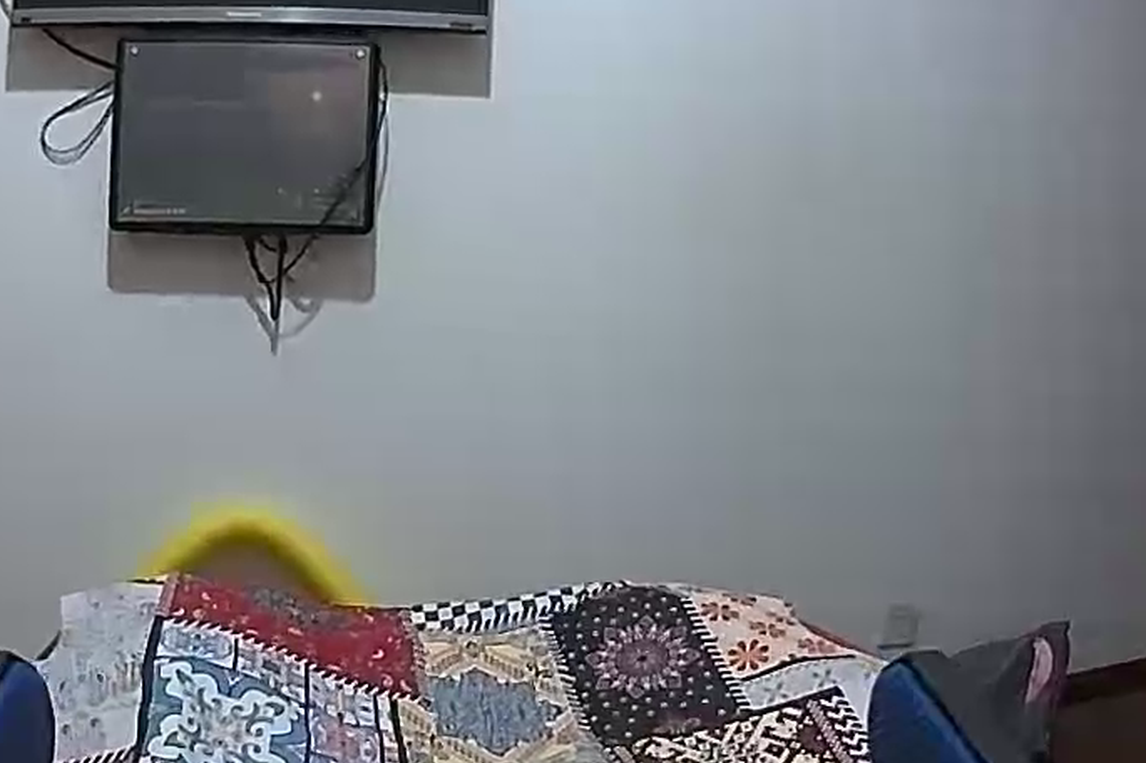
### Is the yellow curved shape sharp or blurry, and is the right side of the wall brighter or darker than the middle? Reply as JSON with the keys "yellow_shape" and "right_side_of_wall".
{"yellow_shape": "blurry", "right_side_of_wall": "darker"}

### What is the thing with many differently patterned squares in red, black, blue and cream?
A patchwork cloth or cover

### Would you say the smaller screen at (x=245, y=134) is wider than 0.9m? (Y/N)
N

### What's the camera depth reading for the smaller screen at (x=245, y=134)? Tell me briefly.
That's 1.47m.

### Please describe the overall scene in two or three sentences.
A plain grey-white wall fills most of the view, with two dark screens and some loose black cables at the upper left. Along the bottom is a colourful patchwork cloth with blue shapes at both sides, and a blurry yellow curve shows behind the cloth on the left.

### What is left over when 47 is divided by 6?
5

